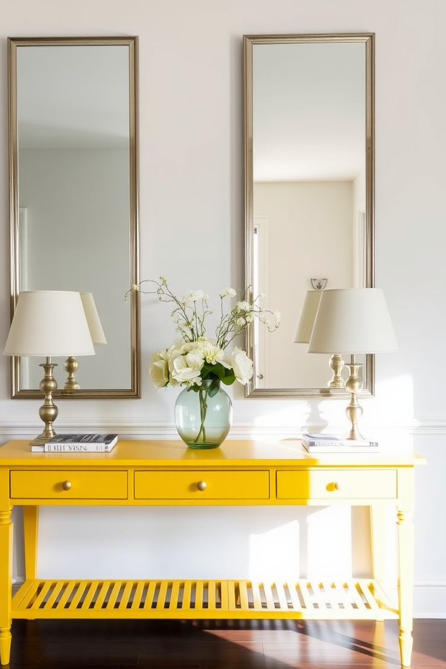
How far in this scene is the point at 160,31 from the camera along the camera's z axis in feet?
9.31

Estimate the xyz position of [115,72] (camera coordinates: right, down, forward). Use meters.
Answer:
(-0.45, -1.08, 2.85)

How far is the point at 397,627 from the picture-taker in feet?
8.93

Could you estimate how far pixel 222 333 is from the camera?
2.84 m

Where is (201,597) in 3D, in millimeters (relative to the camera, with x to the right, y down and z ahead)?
(-78, 976, 2518)

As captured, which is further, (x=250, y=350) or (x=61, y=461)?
(x=250, y=350)

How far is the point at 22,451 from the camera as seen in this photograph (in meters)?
2.52

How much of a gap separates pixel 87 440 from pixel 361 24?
6.58 feet

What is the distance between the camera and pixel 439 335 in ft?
9.43

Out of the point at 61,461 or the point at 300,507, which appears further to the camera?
the point at 300,507

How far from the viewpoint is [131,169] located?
9.29 ft

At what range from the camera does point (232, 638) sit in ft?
8.59

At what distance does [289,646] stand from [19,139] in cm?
228

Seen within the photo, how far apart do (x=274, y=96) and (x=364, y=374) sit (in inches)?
47.6

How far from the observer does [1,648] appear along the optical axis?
238 centimetres

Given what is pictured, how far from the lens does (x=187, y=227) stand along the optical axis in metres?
2.85

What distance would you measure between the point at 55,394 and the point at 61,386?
0.04 meters

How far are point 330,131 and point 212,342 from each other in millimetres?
1021

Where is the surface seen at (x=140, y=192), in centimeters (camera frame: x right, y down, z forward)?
(-34, -59, 284)

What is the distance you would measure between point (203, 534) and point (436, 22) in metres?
2.31
